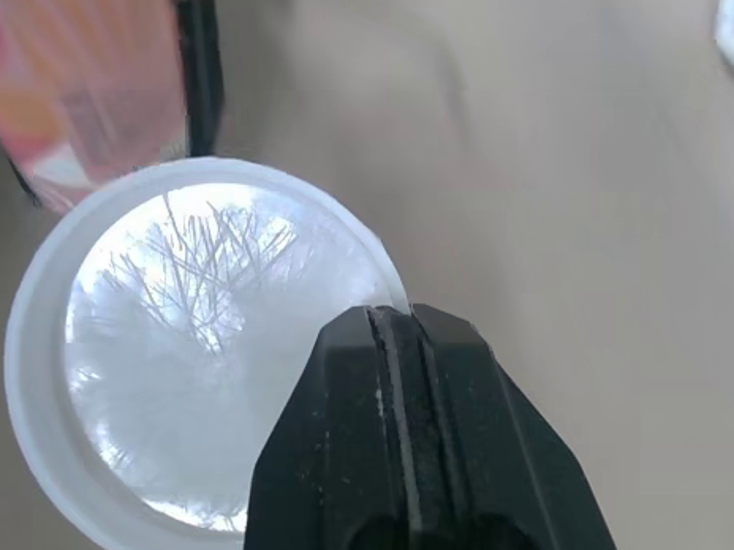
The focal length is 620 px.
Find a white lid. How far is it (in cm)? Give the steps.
Location: (173, 305)
Edge pixels: (71, 519), (288, 175)
Size in pixels = √((288 - 71)² + (519 - 175)²) = 407 px
Physical size ≈ 6.6 cm
Depth = focal length · physical size / size in pixels = 620 · 6.6 / 407 = 10.1 cm
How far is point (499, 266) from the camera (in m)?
0.222
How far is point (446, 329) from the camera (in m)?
0.081
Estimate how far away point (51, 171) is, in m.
0.190
